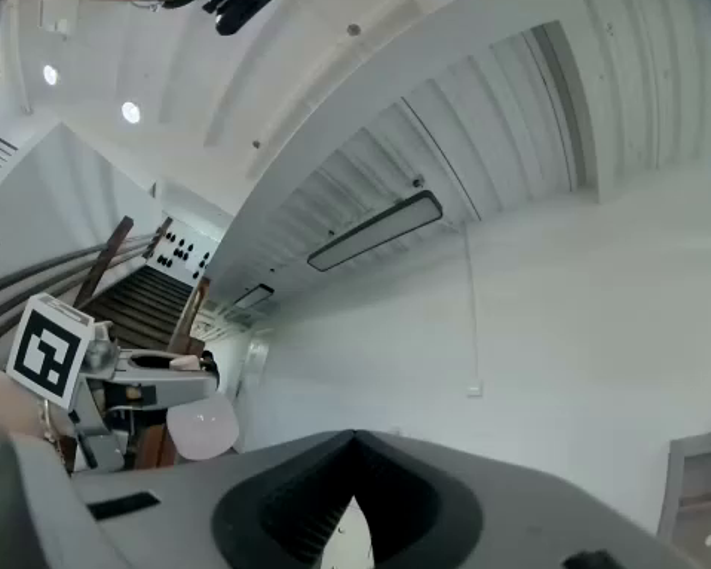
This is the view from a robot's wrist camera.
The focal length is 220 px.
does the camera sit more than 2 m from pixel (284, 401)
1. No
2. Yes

2. Yes

